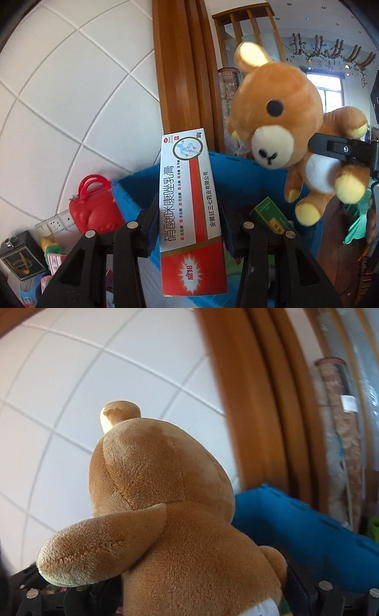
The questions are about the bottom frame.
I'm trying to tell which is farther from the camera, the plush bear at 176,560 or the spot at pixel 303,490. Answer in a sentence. It's the spot at pixel 303,490.
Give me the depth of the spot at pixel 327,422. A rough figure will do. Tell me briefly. Roughly 33 inches.
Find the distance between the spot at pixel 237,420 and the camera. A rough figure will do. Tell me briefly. 29 inches.
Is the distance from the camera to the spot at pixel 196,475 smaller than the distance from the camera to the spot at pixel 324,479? yep
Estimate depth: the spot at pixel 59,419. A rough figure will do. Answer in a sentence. I'd estimate 28 inches.
